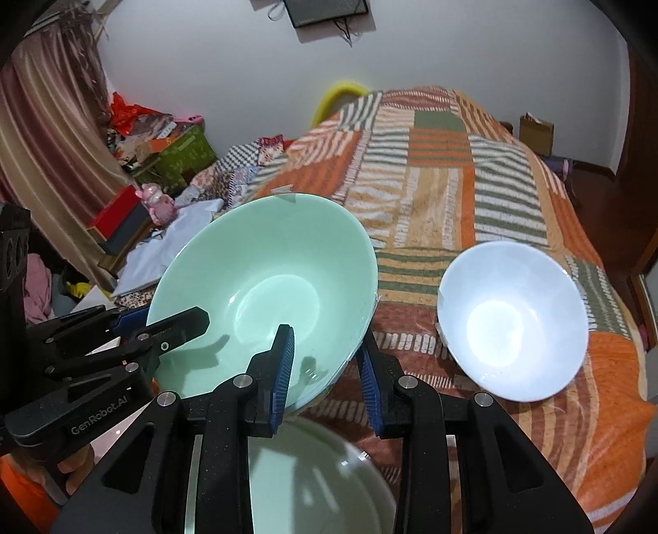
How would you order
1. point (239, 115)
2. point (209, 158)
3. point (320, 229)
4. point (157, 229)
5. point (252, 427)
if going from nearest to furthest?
point (252, 427) < point (320, 229) < point (157, 229) < point (239, 115) < point (209, 158)

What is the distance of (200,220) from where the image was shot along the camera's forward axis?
0.765m

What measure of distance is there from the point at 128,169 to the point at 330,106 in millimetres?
1349

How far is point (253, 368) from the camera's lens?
0.085 m

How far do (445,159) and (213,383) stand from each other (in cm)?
43.9

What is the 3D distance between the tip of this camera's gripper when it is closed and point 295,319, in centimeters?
3.8

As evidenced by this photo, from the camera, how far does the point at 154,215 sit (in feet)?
2.890

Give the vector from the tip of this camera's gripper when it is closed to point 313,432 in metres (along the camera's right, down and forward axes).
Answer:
(-0.007, 0.074, 0.021)

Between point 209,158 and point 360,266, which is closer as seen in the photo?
point 360,266

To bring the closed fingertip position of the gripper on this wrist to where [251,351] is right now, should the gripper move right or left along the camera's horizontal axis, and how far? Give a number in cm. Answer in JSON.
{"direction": "left", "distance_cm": 4.8}

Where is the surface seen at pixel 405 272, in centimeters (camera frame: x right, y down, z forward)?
(8.7, 0.0, 25.5)

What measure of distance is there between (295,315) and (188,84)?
1856mm

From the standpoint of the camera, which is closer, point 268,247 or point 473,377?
point 473,377

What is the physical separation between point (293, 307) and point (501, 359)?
0.596 ft

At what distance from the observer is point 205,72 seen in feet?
3.644

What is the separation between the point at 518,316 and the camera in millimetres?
183

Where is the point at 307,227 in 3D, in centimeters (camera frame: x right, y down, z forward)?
(-0.9, -2.9, 16.1)

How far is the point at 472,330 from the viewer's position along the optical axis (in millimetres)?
193

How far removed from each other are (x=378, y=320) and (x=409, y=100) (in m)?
0.549

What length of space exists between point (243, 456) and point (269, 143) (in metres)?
1.033

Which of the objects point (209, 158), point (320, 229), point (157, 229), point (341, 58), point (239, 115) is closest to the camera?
point (320, 229)

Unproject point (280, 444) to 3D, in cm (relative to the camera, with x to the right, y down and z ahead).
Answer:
(-3.0, 12.7, 15.5)

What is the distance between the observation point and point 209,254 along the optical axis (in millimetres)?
173

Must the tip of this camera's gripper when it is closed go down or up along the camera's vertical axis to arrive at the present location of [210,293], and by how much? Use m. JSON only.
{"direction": "up", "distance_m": 0.021}

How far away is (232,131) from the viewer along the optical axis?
4.824 feet

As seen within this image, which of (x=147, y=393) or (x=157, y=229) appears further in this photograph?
(x=157, y=229)

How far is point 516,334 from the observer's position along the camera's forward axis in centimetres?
17.6
